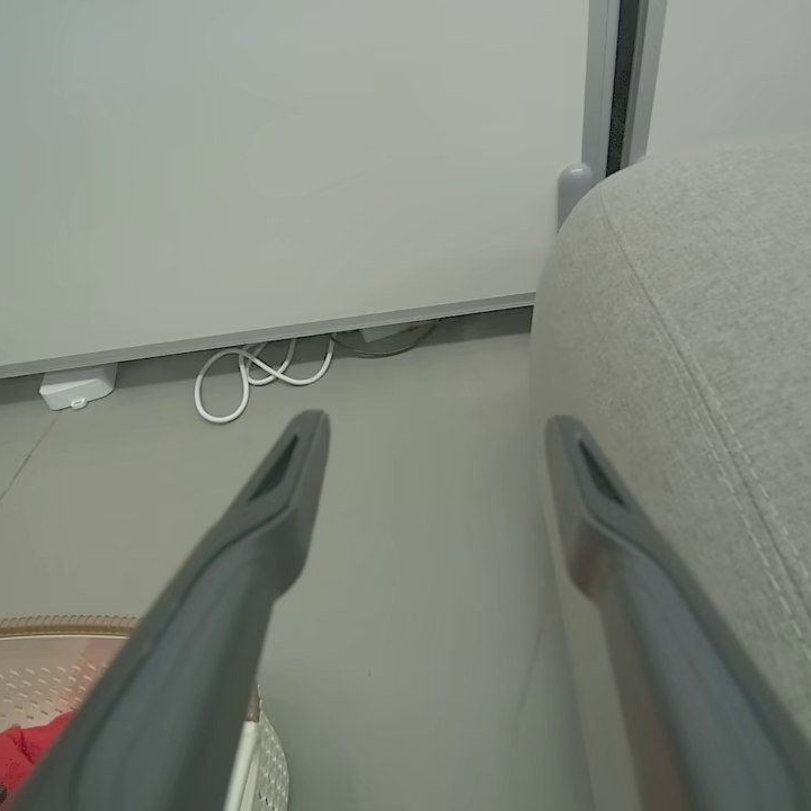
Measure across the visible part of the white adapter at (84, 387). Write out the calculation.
Physical size ≈ 9.8 cm
Edge pixels: (41, 394), (114, 383)
Size in the image = √((114 − 41)² + (394 − 383)²) = 74 px
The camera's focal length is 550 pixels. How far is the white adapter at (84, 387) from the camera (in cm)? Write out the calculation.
Distance = focal length × physical size ÷ size in the image = 550 × 9.8 ÷ 74 = 72.8 cm
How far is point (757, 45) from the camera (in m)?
0.537
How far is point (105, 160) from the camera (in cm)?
56.9
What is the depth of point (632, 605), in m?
0.066
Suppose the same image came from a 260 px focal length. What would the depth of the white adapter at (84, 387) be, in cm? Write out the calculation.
Distance = focal length × physical size ÷ size in the image = 260 × 9.8 ÷ 74 = 34.4 cm
